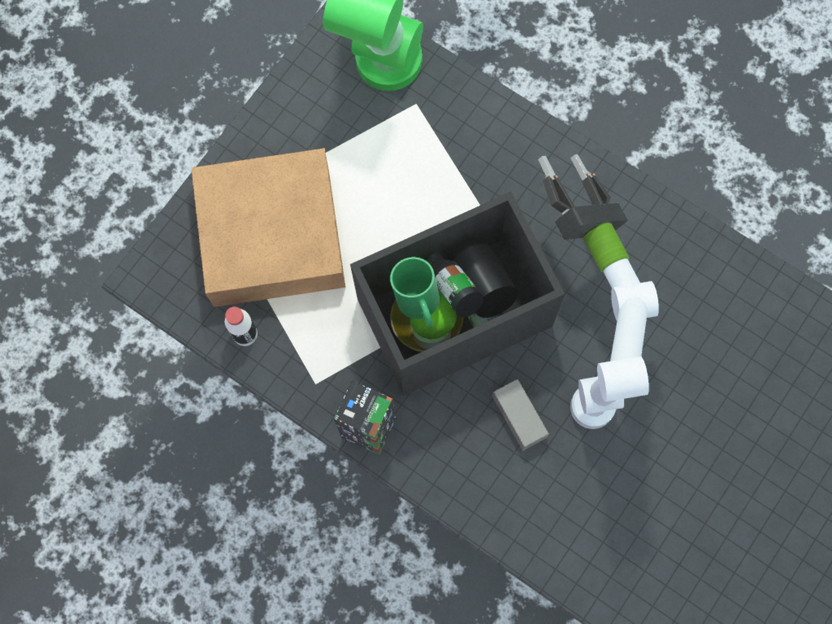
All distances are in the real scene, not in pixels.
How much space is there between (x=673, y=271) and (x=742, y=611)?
615 millimetres

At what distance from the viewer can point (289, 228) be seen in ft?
7.431

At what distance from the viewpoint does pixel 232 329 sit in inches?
86.89

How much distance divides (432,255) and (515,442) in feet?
1.205

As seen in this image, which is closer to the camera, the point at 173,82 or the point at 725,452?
the point at 725,452

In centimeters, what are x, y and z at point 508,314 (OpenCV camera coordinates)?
(15.2, 0.5, 208.8)

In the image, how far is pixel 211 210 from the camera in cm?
227.5

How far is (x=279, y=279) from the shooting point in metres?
2.240

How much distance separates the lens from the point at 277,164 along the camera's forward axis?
2.297 metres

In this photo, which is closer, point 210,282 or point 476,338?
point 476,338

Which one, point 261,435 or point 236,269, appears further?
point 261,435

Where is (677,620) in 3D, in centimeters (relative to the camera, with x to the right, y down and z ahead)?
(44.8, 52.9, 217.2)

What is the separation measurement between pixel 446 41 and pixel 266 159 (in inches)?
50.08

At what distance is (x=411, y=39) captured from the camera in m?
2.303

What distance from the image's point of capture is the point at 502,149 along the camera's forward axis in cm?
239.9

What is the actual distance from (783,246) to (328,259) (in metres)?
1.507

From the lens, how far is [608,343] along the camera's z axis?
90.53 inches
